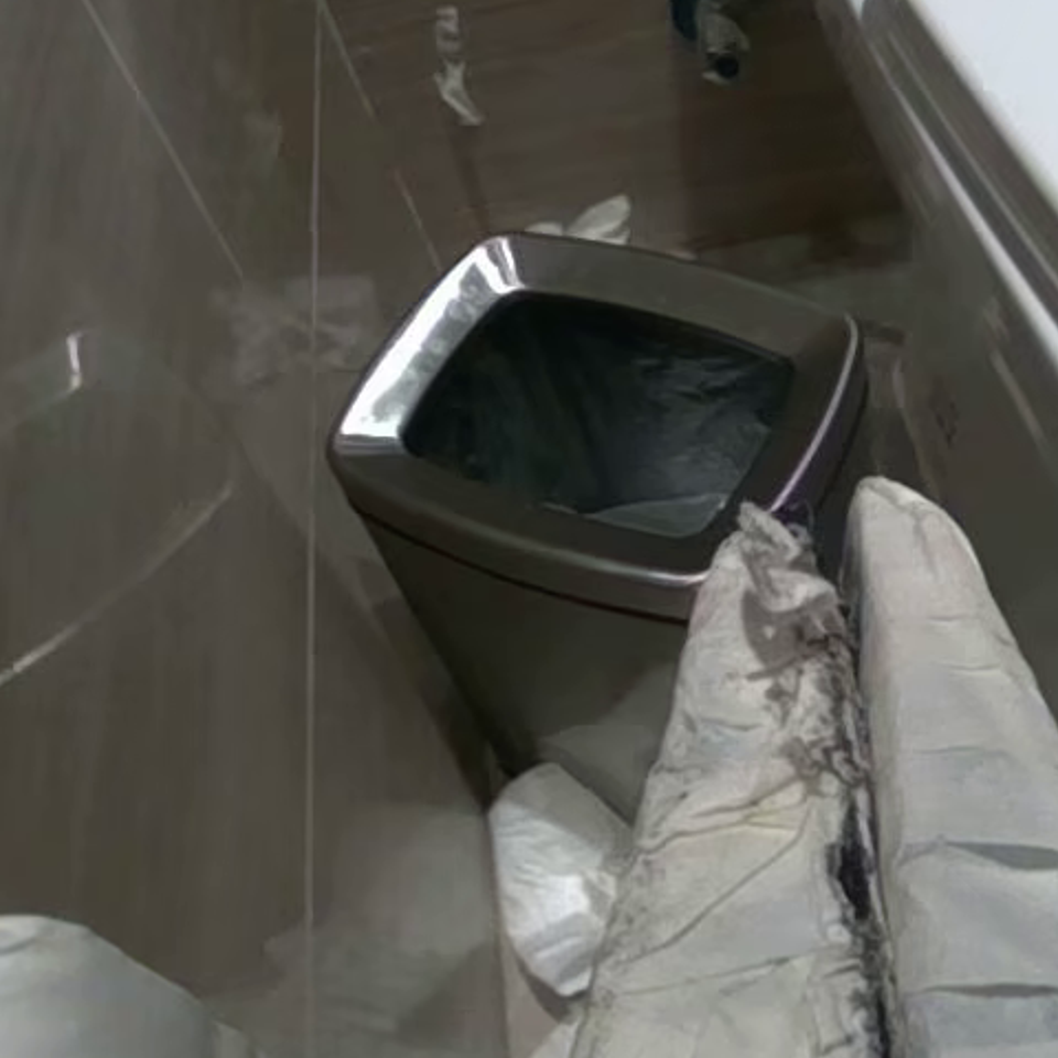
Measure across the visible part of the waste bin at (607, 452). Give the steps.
Actual size: about 24.5 cm
Endpoints: (445, 661), (742, 278)
Apparent size = sqrt((742 - 445)^2 + (661 - 278)^2) = 485 px
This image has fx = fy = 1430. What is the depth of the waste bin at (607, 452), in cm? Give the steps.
Distance from the camera = focal length * actual size / apparent size = 1430 * 24.5 / 485 = 72.2 cm
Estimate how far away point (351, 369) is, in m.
0.801
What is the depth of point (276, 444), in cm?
65.2
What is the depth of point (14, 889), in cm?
37.0
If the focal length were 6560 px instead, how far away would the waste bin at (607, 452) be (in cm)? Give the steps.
Distance from the camera = focal length * actual size / apparent size = 6560 * 24.5 / 485 = 331.4 cm
